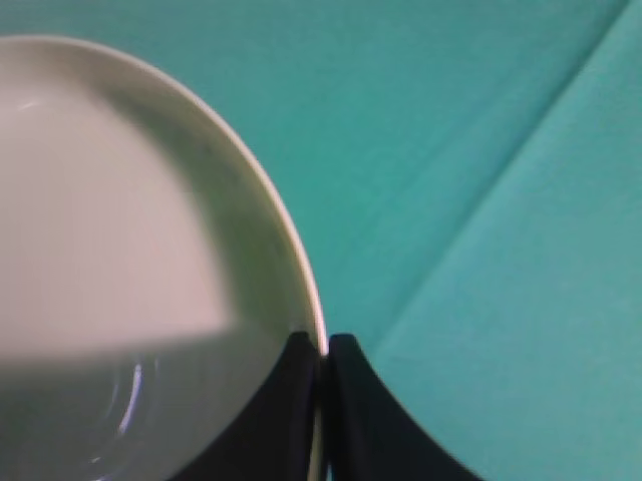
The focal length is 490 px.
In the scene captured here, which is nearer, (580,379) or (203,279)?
(203,279)

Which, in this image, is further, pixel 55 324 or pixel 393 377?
pixel 393 377

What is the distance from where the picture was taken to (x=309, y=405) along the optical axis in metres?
0.090

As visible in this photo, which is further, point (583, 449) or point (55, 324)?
point (583, 449)

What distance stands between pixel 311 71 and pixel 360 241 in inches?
3.19

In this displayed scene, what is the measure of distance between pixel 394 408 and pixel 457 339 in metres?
0.142

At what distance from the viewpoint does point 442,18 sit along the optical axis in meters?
0.233

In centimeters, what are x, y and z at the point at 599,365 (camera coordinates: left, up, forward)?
(-12.1, -6.3, 21.7)

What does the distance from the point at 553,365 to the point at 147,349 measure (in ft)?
0.557

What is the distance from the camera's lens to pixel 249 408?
3.22 inches

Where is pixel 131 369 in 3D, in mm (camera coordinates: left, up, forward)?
(54, -42, 141)

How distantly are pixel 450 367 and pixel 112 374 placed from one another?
137mm

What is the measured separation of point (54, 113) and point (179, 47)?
9.0 centimetres

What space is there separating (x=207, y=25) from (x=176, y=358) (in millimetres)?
154

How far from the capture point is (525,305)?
0.717 ft

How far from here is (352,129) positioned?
0.224 m

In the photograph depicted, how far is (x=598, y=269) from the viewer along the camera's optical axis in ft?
0.730

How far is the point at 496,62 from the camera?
0.760 ft

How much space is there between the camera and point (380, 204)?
8.66 inches

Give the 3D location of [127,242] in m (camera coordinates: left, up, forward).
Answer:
(0.057, -0.006, 0.144)

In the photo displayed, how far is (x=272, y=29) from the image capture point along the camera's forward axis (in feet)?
0.746
